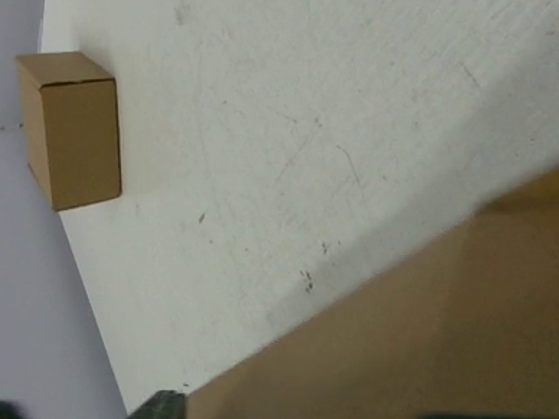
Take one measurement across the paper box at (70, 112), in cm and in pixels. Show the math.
Physical size ≈ 13.4 cm
Edge pixels: (64, 53), (80, 205)
Apparent size = √((80 - 64)² + (205 - 53)²) = 153 px
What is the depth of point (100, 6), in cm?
45.1
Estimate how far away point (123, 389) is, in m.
0.702
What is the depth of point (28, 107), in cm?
49.9
